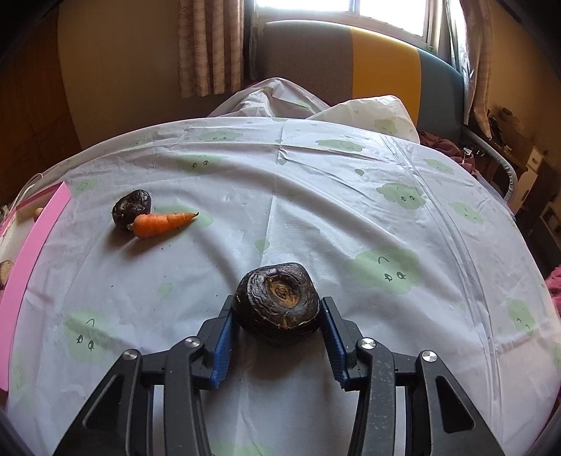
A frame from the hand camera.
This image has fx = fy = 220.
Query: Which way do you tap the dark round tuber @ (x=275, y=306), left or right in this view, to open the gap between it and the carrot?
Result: Right.
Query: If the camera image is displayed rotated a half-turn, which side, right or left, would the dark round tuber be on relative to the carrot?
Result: Left.
